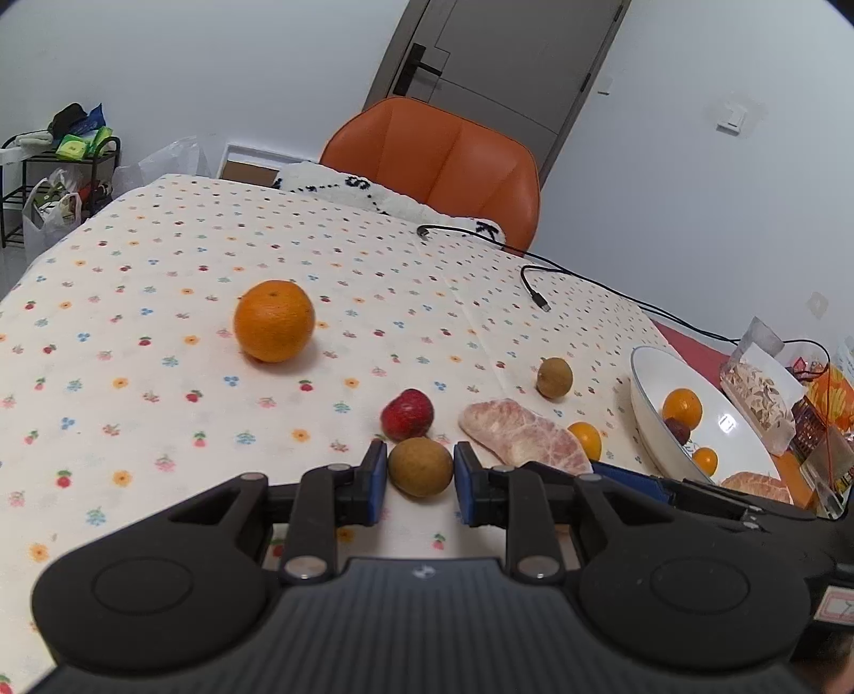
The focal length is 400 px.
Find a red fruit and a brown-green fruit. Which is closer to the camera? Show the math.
Red fruit: at (407, 418), depth ~ 17.8 cm
Brown-green fruit: at (419, 463), depth ~ 15.0 cm
Depths: 15.0 < 17.8
Closer: brown-green fruit
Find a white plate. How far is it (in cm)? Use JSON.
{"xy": [659, 372], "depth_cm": 33.1}
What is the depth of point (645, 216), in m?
1.130
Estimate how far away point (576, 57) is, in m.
1.298
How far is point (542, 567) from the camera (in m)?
0.060
